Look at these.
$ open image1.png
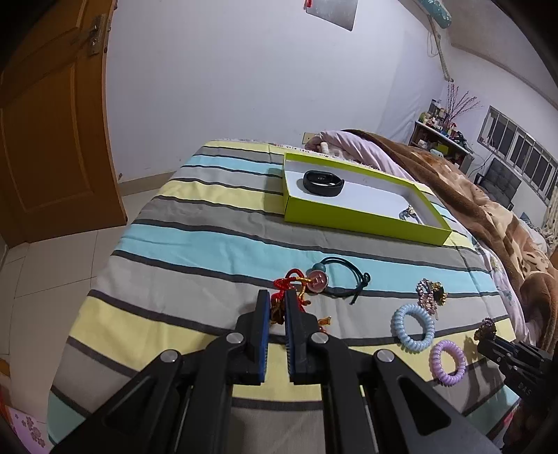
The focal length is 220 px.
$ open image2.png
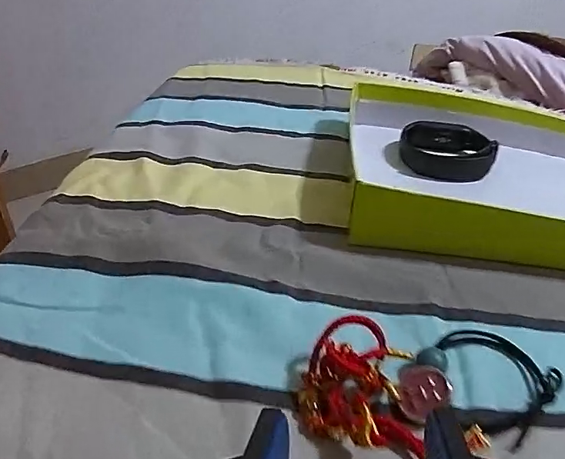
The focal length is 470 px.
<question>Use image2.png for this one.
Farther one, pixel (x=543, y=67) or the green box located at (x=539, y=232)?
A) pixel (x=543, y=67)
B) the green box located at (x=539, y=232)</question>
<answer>A)</answer>
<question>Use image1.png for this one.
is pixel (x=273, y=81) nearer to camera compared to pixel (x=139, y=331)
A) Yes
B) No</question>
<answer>B)</answer>
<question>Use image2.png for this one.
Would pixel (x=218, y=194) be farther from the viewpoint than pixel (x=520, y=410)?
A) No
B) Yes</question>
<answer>B)</answer>
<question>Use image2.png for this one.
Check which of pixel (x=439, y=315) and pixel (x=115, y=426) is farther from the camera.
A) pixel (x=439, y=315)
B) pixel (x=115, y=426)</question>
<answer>A)</answer>
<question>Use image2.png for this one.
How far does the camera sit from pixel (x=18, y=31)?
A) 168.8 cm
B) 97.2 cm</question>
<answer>B)</answer>
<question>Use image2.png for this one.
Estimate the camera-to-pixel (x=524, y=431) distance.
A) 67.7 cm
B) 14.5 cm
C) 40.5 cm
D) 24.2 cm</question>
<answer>B)</answer>
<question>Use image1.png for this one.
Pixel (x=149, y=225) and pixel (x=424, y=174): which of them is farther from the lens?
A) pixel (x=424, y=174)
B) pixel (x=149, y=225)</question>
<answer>A)</answer>
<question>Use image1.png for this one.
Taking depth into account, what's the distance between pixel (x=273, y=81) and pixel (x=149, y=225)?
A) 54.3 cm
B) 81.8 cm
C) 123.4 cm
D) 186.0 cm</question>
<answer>C)</answer>
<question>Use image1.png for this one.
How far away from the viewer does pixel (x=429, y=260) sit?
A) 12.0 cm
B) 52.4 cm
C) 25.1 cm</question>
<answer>C)</answer>
